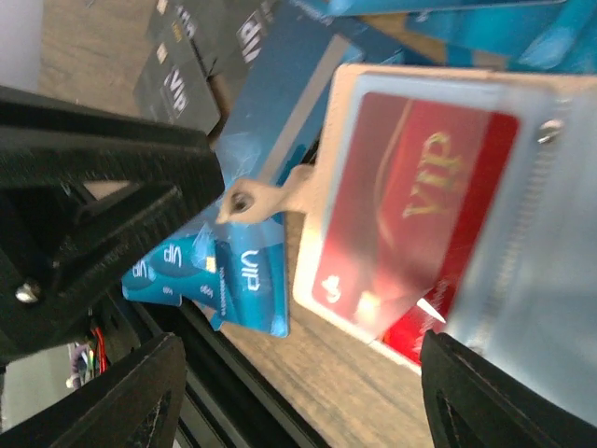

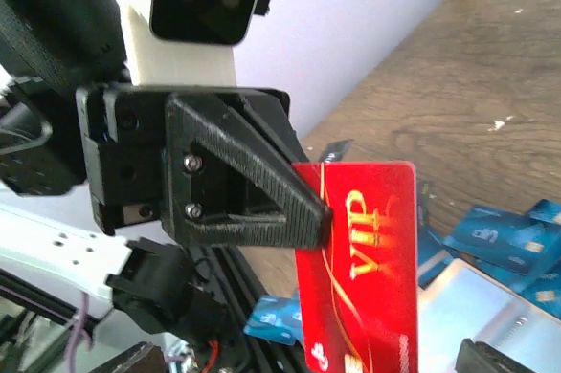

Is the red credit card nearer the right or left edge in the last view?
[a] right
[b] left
[a] right
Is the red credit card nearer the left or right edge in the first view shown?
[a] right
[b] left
[a] right
